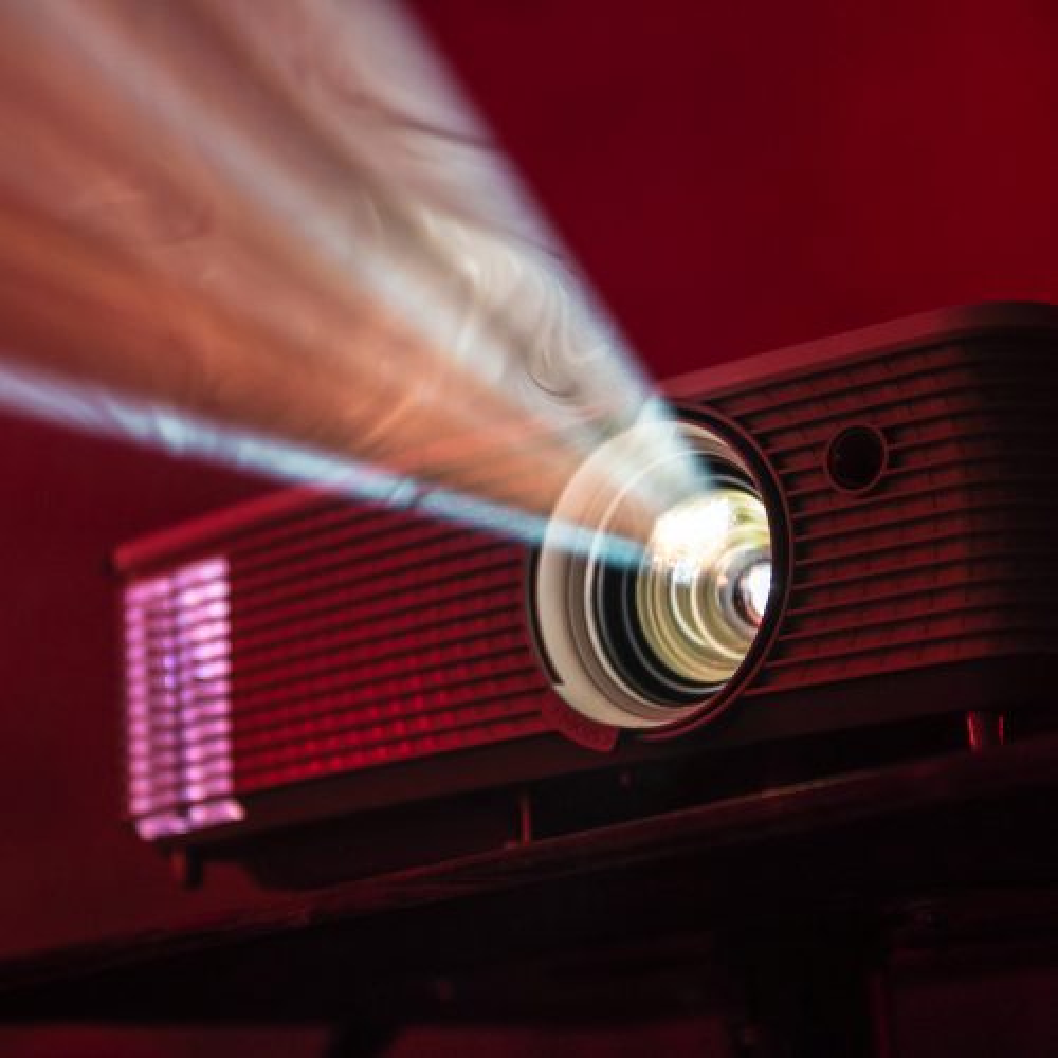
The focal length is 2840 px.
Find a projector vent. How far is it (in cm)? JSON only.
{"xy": [320, 659], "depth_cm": 69.9}
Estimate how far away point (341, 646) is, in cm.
69.5
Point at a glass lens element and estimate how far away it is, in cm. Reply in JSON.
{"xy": [705, 585], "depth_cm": 67.3}
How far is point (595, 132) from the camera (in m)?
0.926
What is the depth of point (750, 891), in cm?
59.7
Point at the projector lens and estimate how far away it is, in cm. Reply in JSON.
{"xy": [654, 582], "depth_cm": 67.8}
